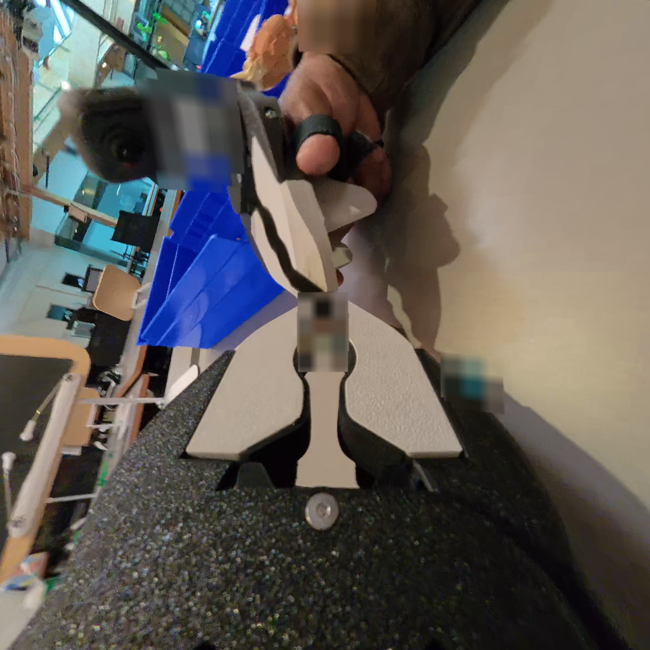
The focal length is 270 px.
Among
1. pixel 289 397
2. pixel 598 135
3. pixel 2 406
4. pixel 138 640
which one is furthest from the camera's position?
pixel 2 406

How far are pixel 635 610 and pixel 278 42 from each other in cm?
51.9

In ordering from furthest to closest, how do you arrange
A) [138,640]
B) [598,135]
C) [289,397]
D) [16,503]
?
[16,503], [598,135], [289,397], [138,640]

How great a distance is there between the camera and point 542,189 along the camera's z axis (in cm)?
14.2

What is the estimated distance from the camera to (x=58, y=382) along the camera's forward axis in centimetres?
43.8

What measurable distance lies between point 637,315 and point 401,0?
0.225 m

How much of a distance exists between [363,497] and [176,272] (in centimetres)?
51.4

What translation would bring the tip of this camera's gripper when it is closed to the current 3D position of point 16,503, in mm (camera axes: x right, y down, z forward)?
(-403, 242, 212)

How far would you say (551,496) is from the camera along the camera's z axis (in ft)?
0.364

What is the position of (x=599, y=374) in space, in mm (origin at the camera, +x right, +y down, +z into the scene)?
(111, 20, 110)

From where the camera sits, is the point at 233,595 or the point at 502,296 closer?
the point at 233,595

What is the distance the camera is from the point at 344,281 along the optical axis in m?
0.243

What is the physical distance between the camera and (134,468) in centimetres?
6.0

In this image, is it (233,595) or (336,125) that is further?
(336,125)

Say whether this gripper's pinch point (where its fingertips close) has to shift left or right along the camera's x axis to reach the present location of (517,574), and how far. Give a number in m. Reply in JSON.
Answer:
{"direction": "right", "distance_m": 0.031}

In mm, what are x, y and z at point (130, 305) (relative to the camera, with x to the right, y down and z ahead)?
(-1314, -129, 1843)

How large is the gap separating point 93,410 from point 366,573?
6.601ft

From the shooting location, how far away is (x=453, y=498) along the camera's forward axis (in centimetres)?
5.5

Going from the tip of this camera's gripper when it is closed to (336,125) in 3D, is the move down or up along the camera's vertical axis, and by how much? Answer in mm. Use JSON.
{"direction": "up", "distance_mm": 92}

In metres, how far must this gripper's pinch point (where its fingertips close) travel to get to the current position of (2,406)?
0.544

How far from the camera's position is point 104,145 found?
150 millimetres

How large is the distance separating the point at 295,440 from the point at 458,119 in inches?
9.36

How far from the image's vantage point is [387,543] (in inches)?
1.80

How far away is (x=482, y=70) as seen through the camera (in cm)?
18.8

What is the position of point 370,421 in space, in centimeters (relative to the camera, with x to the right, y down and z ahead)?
(1.2, 2.5, 7.0)

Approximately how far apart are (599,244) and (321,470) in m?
0.210
